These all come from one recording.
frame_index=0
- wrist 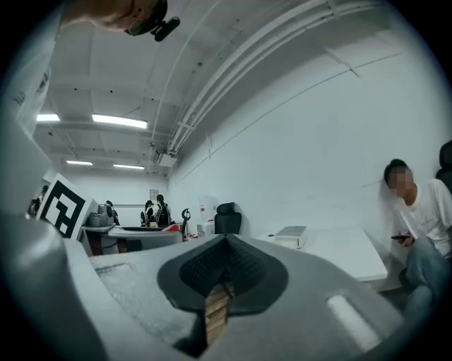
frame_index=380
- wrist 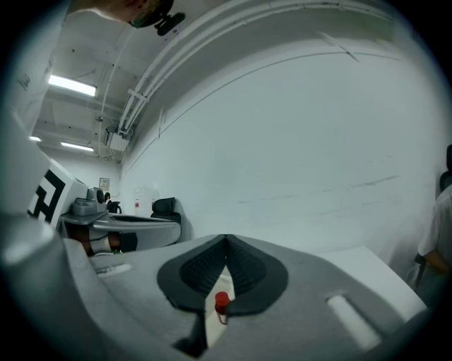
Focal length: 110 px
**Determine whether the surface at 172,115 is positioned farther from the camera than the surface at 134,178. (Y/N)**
N

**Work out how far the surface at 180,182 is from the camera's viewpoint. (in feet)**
3.2 ft

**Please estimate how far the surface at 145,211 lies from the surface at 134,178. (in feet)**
4.9 ft

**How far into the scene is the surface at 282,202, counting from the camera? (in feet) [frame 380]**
1.7 ft

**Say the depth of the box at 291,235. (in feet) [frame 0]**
2.1 ft

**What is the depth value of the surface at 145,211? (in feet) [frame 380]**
3.5 ft

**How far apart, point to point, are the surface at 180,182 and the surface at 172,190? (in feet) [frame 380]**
0.6 ft

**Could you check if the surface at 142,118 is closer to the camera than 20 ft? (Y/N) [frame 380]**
Y

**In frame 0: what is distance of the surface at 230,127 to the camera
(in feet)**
5.6 ft

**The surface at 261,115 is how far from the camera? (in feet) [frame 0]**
4.1 ft

